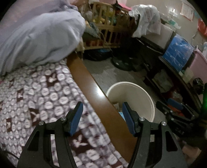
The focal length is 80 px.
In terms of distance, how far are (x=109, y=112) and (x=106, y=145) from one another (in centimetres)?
9.2

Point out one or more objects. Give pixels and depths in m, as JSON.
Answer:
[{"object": "patterned bedspread", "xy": [38, 90], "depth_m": 0.205}]

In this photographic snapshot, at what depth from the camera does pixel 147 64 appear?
1171 mm

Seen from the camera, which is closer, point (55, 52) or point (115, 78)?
point (55, 52)

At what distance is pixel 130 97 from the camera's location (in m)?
0.48

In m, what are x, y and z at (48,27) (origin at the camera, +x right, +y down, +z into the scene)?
(-0.190, -0.201, 0.176)

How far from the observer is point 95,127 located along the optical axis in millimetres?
158

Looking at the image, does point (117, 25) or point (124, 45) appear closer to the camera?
point (117, 25)

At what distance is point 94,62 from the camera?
1.09 metres

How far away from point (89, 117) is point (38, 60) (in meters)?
0.31

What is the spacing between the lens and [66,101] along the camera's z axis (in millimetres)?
208

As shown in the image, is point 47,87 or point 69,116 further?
point 47,87

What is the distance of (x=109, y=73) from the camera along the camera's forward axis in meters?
1.01

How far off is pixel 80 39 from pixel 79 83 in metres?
0.20

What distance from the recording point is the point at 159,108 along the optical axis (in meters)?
0.14

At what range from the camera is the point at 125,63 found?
1154 mm

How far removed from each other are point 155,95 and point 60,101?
3.576 ft

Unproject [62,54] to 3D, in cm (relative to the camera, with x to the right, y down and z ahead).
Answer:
(-15.7, -11.8, 27.1)
